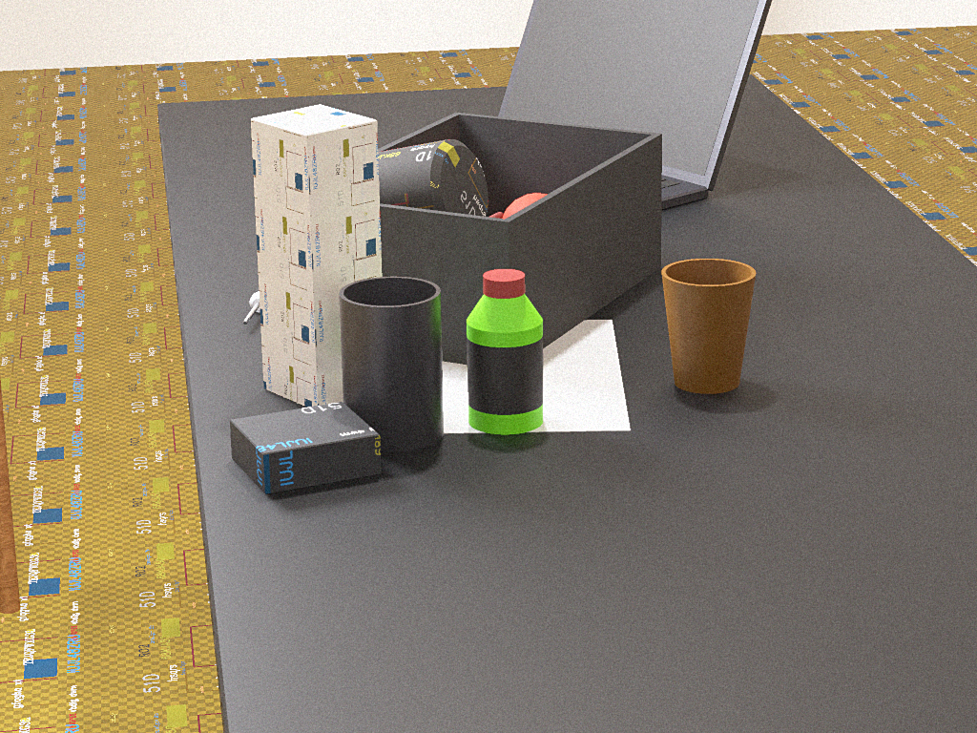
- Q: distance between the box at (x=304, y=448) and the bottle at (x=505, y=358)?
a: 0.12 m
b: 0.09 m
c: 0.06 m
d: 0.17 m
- d: 0.17 m
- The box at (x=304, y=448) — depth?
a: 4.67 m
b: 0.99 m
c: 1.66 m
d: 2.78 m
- c: 1.66 m
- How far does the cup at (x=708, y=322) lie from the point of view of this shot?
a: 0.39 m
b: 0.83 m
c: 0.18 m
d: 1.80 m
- d: 1.80 m
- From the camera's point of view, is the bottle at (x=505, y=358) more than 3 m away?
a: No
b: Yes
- a: No
